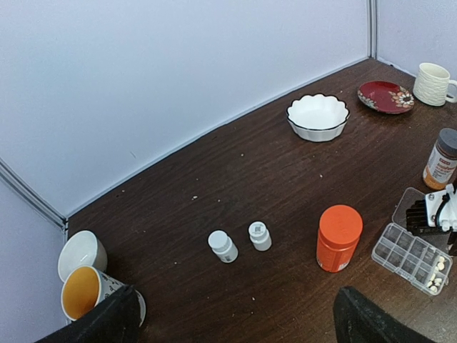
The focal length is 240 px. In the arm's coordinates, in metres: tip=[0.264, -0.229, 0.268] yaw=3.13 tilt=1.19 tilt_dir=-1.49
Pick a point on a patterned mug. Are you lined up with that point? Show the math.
Patterned mug: pixel (88, 286)
Where the gripper would land if it went straight down: (282, 341)
Gap right in the picture: about -0.278 m
Gap up in the picture: about 0.058 m
Picture right, in the arm's axes = (cos(yaw), sin(yaw)) = (cos(3.13), sin(3.13)) = (-1.000, 0.012)
Picture up, in the arm's axes = (-sin(yaw), cos(yaw)) = (-0.012, -1.000)
Move = gap right * picture right + gap up * picture up = -0.278 * (-1.000, 0.012) + 0.058 * (-0.012, -1.000) = (0.277, -0.061) m
Goal = tip + move = (0.264, -0.229) + (0.277, -0.061) = (0.541, -0.290) m
Length of the move = sqrt(0.277^2 + (-0.061)^2) = 0.284 m
Lined up (within 0.02 m)? 0.284 >= 0.02, so no
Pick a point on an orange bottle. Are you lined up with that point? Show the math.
Orange bottle: pixel (340, 224)
Where the gripper would land if it went straight down: (282, 341)
Gap right in the picture: about 0.086 m
Gap up in the picture: about 0.111 m
Picture right, in the arm's axes = (cos(yaw), sin(yaw)) = (cos(3.13), sin(3.13)) = (-1.000, 0.012)
Picture up, in the arm's axes = (-sin(yaw), cos(yaw)) = (-0.012, -1.000)
Move = gap right * picture right + gap up * picture up = 0.086 * (-1.000, 0.012) + 0.111 * (-0.012, -1.000) = (-0.087, -0.110) m
Goal = tip + move = (0.264, -0.229) + (-0.087, -0.110) = (0.177, -0.339) m
Length of the move = sqrt((-0.087)^2 + (-0.110)^2) = 0.140 m
Lined up (within 0.02 m)? 0.140 >= 0.02, so no
